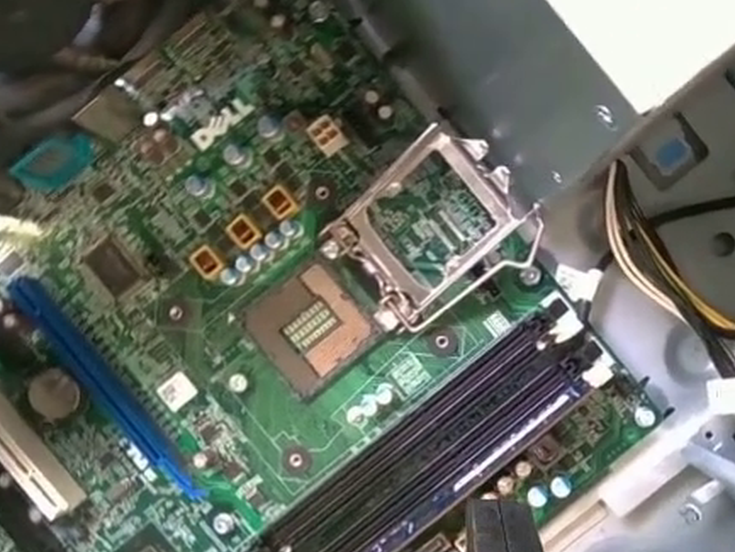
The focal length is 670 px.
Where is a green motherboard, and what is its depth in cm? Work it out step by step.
Pixel: (180, 255)
Opposite edges: (63, 187), (348, 464)
Size in pixels = √((348 − 63)² + (464 − 187)²) = 397 px
Physical size ≈ 15.7 cm
Distance = focal length × physical size ÷ size in pixels = 670 × 15.7 ÷ 397 = 26.5 cm
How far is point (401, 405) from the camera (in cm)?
26.6
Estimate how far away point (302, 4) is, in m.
0.258
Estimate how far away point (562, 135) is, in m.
0.166
